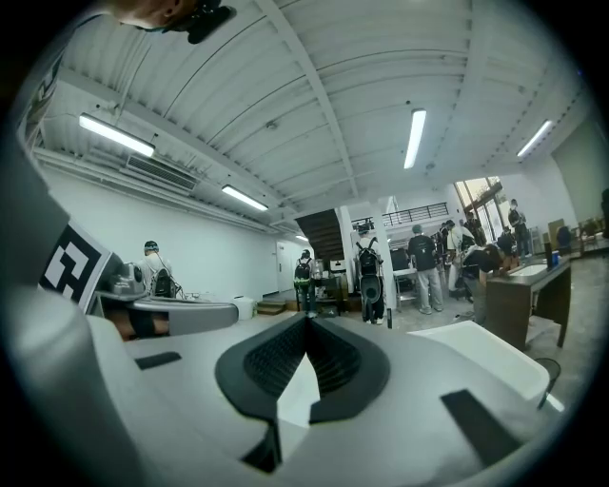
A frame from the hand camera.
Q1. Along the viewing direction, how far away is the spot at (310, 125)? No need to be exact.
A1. 155 centimetres.

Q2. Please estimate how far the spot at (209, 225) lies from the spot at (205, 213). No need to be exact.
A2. 34 centimetres.

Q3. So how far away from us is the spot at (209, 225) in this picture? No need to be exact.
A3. 308 centimetres.

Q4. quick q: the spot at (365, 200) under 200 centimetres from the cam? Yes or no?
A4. No.

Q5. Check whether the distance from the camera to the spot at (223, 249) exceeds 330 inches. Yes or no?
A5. No.

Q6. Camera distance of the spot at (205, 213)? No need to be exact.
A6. 289 centimetres.

